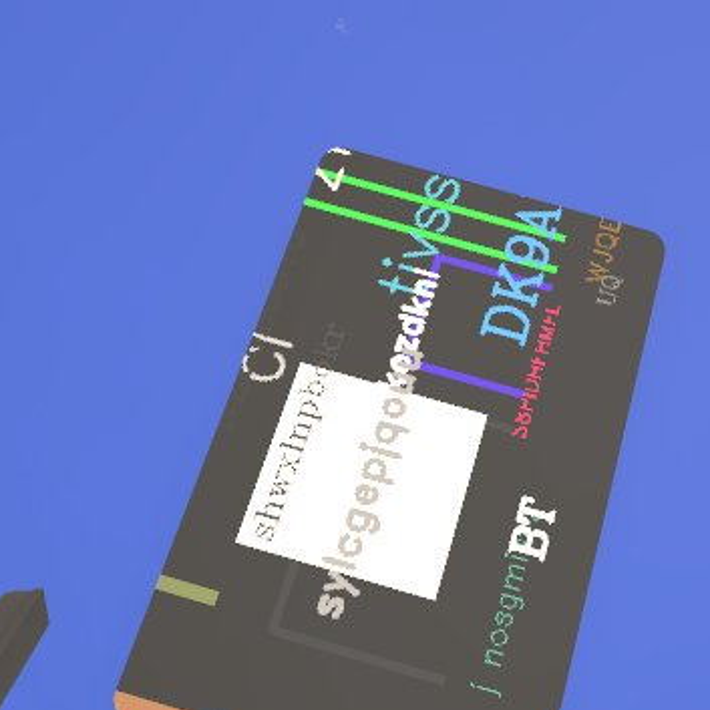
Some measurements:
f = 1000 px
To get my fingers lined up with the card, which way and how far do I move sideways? left by 0.2 in
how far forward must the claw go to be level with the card 1.2 in
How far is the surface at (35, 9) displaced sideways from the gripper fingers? left by 2.6 in
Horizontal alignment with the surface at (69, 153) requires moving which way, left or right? left
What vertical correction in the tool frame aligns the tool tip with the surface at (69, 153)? up by 1.4 in
